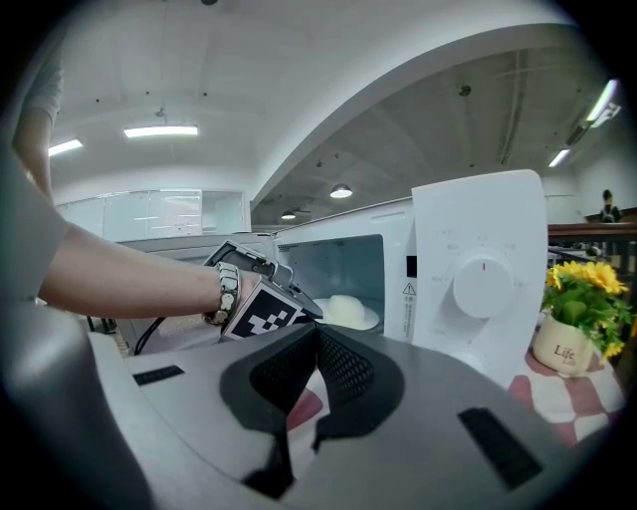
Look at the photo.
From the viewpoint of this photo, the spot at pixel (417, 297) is 10.8 centimetres away.
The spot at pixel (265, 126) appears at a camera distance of 231.1 centimetres.
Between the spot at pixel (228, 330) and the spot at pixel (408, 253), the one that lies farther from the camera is the spot at pixel (408, 253).
